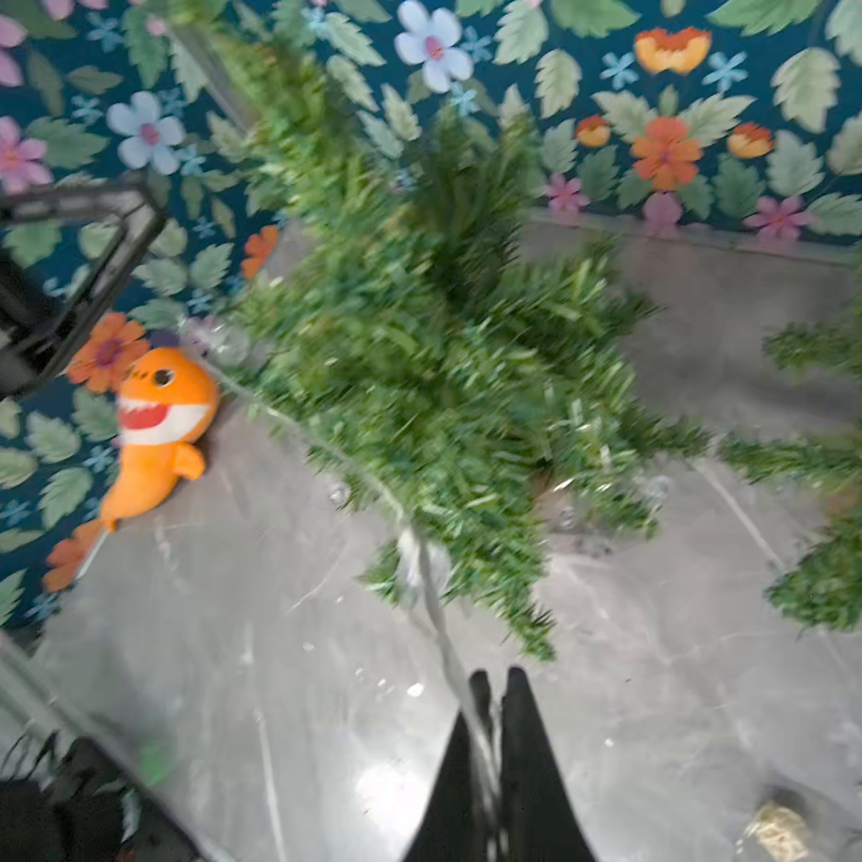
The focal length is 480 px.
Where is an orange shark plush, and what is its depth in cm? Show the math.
Location: (167, 396)
Endpoints: (151, 509), (175, 348)
Size in pixels = √((175 - 151)² + (509 - 348)²) = 163 px
Real size ≈ 19.3 cm
Depth = focal length × real size / size in pixels = 480 × 19.3 / 163 = 56.8 cm
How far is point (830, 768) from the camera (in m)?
0.353
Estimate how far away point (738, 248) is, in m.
0.533
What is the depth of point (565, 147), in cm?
54.4
